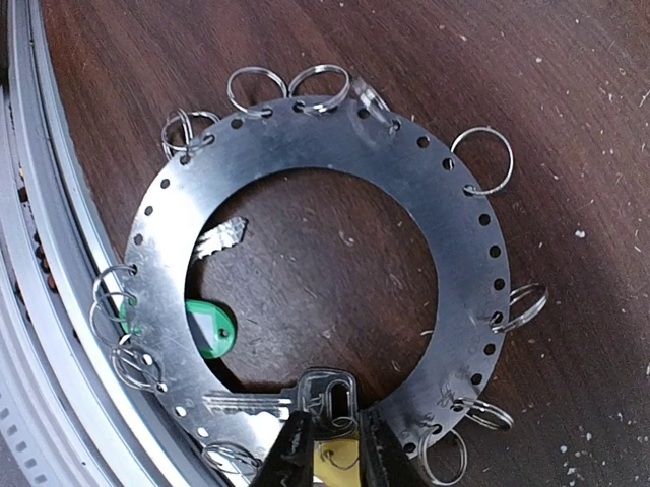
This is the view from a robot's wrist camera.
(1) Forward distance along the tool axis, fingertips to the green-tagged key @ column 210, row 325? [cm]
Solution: Estimated 3.0 cm.
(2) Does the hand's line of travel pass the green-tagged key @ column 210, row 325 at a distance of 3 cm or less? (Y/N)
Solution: N
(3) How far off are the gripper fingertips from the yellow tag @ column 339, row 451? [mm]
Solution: Estimated at 18 mm.
